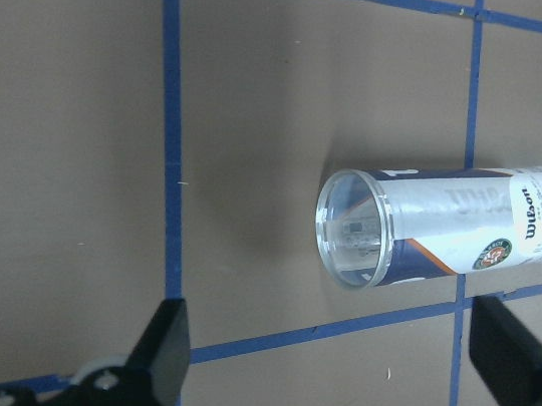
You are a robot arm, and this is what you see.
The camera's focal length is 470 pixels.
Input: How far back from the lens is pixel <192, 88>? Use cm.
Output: 28.0
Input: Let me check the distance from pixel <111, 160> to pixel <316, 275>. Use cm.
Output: 15.5
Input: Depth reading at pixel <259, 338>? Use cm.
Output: 31.6
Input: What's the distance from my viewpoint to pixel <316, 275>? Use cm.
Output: 32.9
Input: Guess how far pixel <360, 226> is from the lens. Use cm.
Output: 29.1
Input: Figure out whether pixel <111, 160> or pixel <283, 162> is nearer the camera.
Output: pixel <111, 160>
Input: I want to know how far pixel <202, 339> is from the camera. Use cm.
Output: 30.0
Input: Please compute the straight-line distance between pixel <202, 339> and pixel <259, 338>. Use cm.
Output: 3.9
